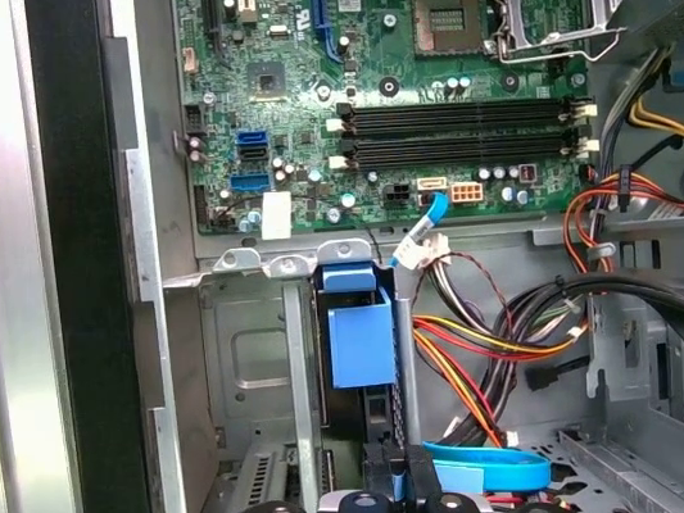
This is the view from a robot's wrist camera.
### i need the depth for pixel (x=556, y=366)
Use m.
0.329 m.

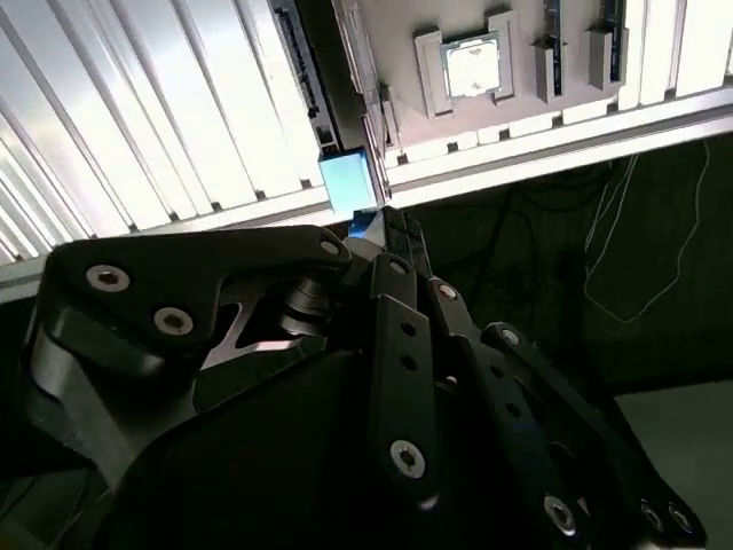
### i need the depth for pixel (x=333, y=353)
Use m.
0.090 m.

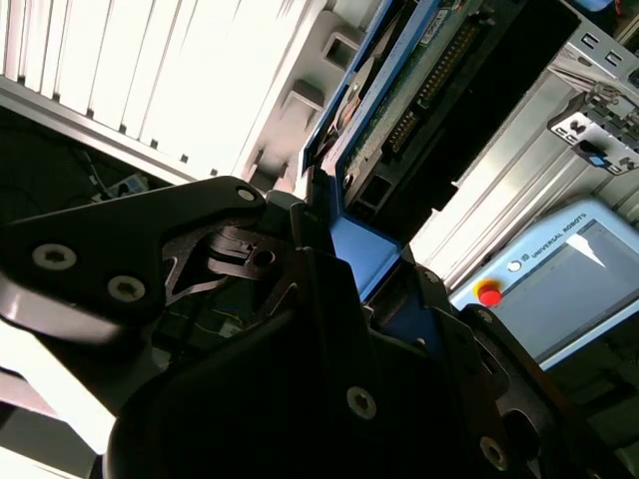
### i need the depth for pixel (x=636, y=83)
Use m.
0.269 m.

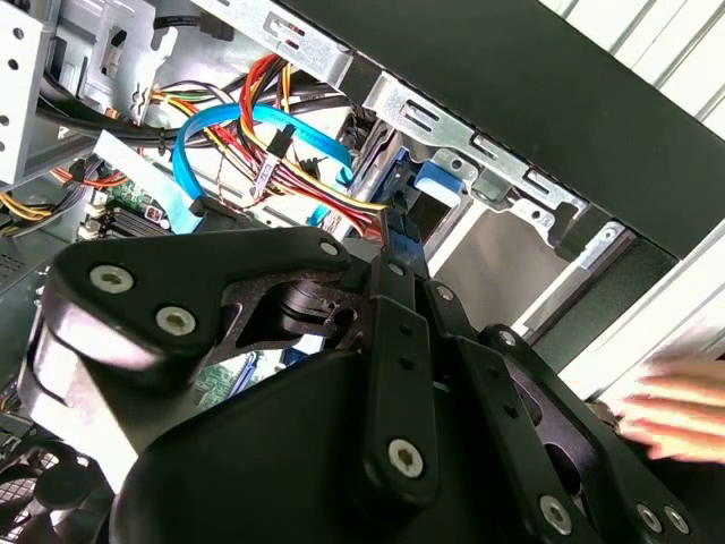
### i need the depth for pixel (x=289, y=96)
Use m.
0.228 m.

